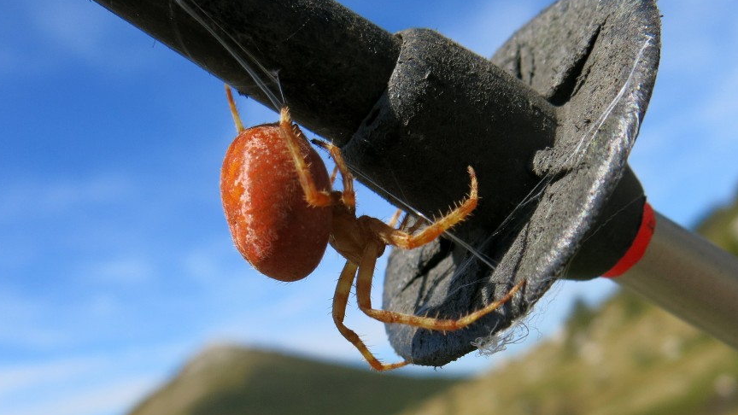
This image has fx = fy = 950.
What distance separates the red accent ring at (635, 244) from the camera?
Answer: 140 mm
